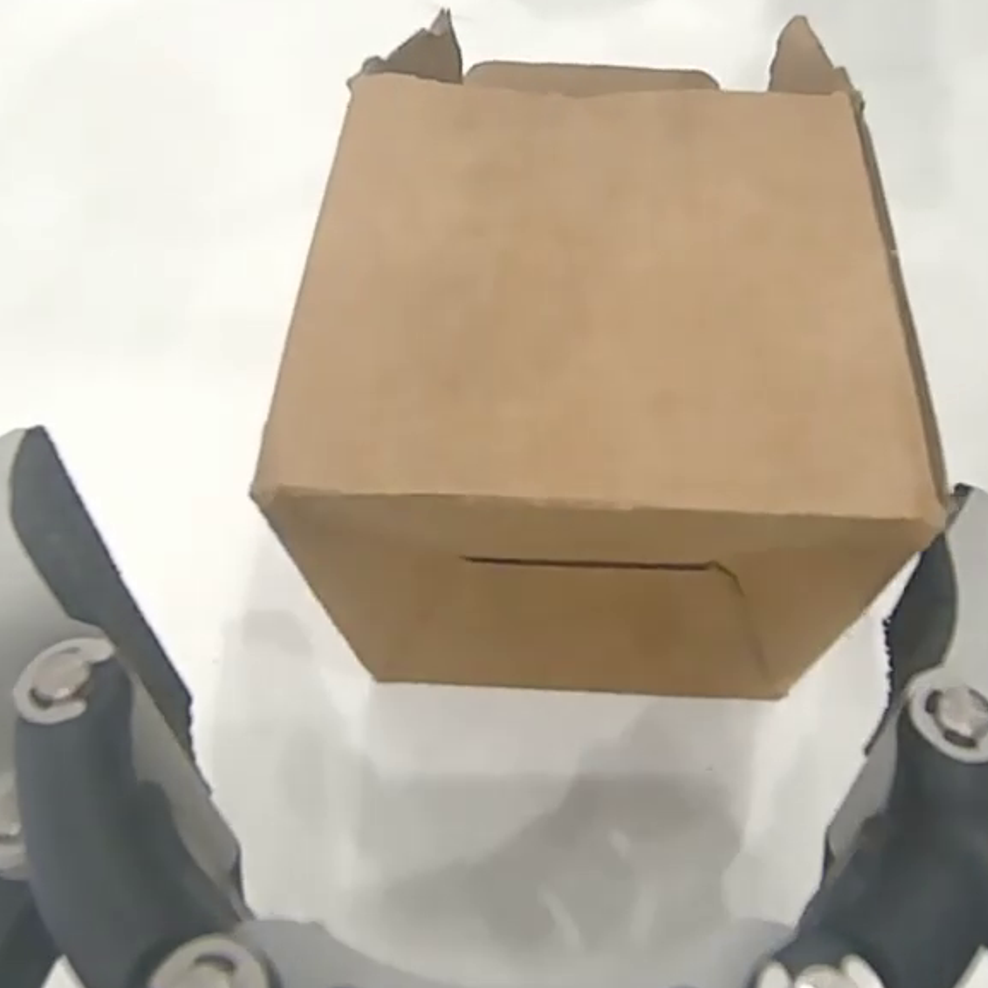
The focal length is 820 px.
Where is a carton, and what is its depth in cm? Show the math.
Position in the image: (596, 341)
Opposite edges: (277, 379), (920, 355)
Apparent size = √((920 − 277)² + (379 − 355)²) = 643 px
True size ≈ 8.6 cm
Distance = focal length × true size ÷ apparent size = 820 × 8.6 ÷ 643 = 11.0 cm
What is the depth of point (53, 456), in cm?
10.3
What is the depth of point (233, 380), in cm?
20.6
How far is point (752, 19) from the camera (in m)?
0.28
